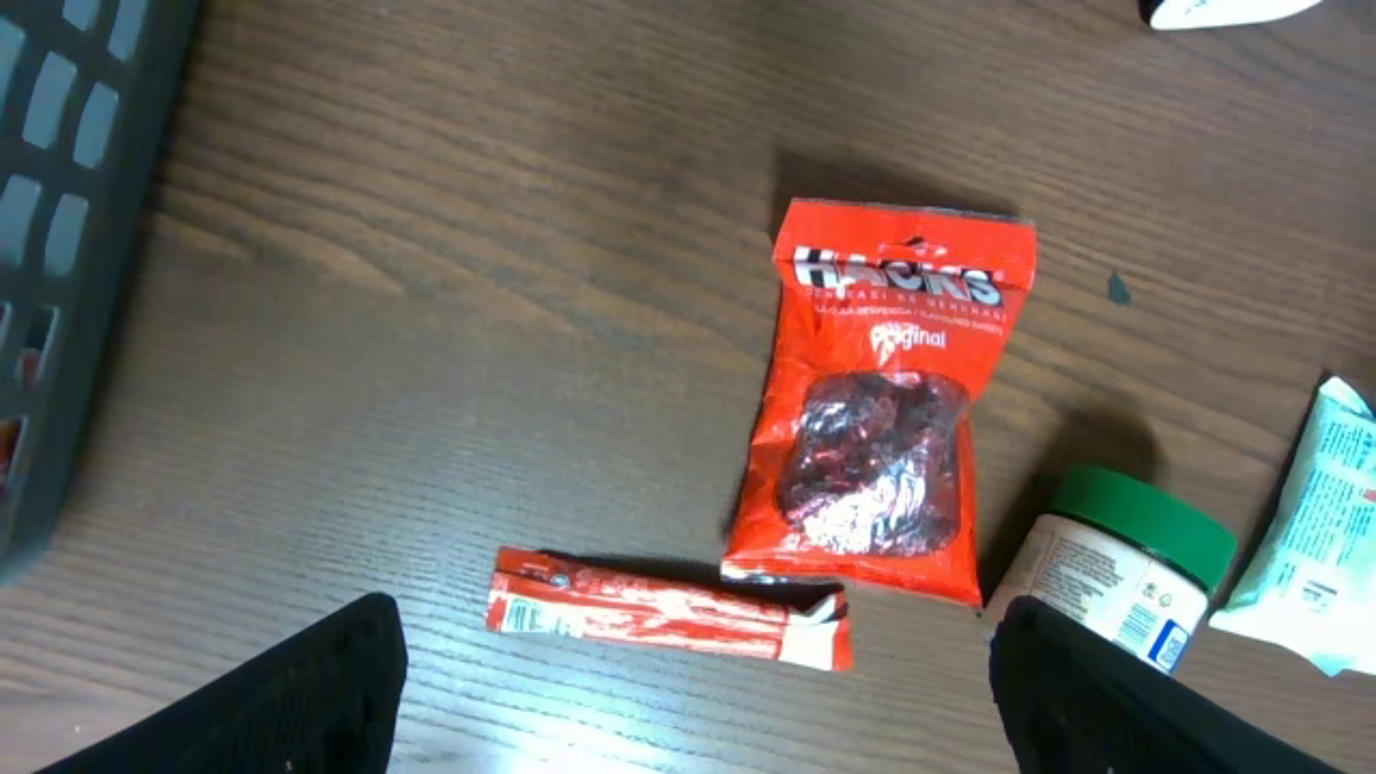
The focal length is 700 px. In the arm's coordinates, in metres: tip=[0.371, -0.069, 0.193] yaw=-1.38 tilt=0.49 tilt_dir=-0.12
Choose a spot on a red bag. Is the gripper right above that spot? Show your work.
Red bag: at (906, 278)
Going straight down, the gripper lands at: (616, 471)
Gap right in the image: about 0.113 m
Gap up in the image: about 0.079 m
Image right, in the arm's axes = (cos(yaw), sin(yaw)) = (cos(-1.38), sin(-1.38)) = (0.190, -0.982)
Image up, in the arm's axes = (-sin(yaw), cos(yaw)) = (0.982, 0.190)
Move = gap right * image right + gap up * image up = 0.113 * (0.190, -0.982) + 0.079 * (0.982, 0.190) = (0.099, -0.096) m
Goal = tip + move = (0.371, -0.069) + (0.099, -0.096) = (0.470, -0.165) m
Distance to move = sqrt(0.099^2 + (-0.096)^2) = 0.138 m
Lined up (within 0.02 m)? 0.138 >= 0.02, so no
